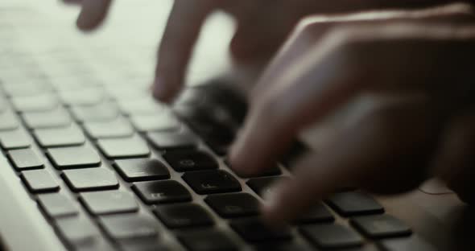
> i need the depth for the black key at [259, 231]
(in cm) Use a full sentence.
Looking through the camera, the black key at [259, 231] is about 25 centimeters away.
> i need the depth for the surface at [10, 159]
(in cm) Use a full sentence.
Looking through the camera, the surface at [10, 159] is about 28 centimeters away.
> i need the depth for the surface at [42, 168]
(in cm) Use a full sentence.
Looking through the camera, the surface at [42, 168] is about 28 centimeters away.
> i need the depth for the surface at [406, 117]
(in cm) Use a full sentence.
Looking through the camera, the surface at [406, 117] is about 25 centimeters away.
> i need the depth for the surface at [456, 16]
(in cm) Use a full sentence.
Looking through the camera, the surface at [456, 16] is about 29 centimeters away.
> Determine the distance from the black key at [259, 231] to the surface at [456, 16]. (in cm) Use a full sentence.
The actual distance between the black key at [259, 231] and the surface at [456, 16] is close to 9 centimeters.
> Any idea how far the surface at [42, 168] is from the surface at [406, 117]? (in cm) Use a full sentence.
From the surface at [42, 168] to the surface at [406, 117] it is 10 centimeters.
